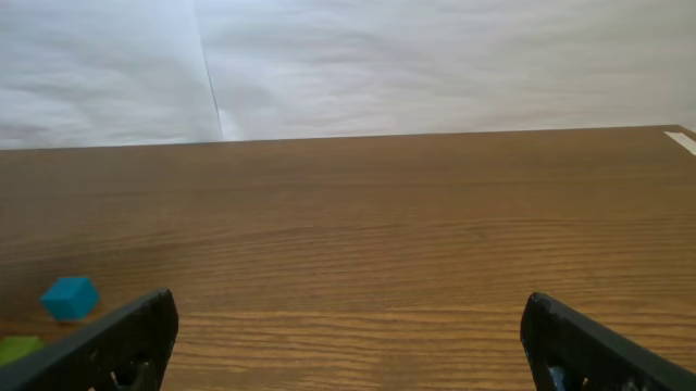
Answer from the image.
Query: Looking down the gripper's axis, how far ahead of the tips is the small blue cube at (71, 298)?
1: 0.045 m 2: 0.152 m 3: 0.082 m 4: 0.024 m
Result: 2: 0.152 m
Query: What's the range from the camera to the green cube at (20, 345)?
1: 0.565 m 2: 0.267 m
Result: 2: 0.267 m
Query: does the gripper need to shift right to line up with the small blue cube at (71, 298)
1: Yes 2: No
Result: 2: No
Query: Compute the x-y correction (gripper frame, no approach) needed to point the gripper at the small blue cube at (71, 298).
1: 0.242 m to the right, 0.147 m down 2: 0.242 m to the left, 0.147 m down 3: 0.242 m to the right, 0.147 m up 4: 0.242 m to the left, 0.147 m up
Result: 2: 0.242 m to the left, 0.147 m down
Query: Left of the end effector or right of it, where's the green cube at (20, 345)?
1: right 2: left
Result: 2: left
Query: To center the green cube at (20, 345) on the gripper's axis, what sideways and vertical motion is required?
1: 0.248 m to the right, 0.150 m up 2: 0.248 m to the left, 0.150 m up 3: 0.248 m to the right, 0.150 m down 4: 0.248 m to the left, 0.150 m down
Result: 4: 0.248 m to the left, 0.150 m down
